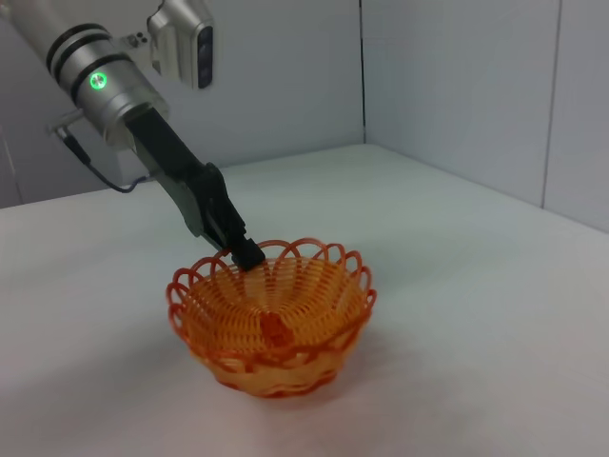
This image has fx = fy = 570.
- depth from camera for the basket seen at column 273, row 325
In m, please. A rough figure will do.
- 0.42 metres from the camera.
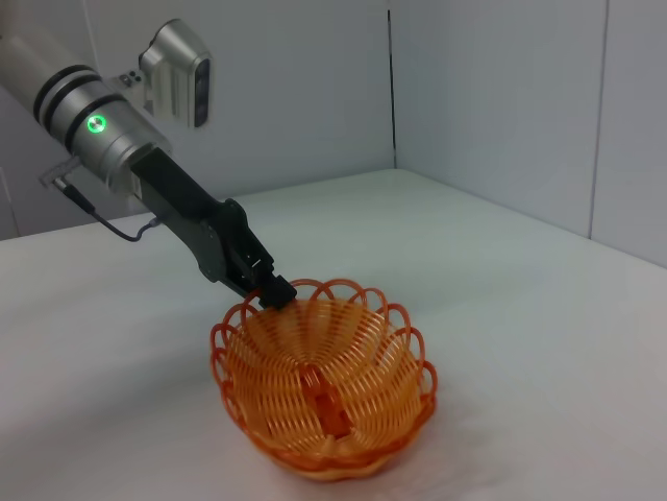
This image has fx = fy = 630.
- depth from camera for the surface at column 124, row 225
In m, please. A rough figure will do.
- 0.79 metres from the camera.
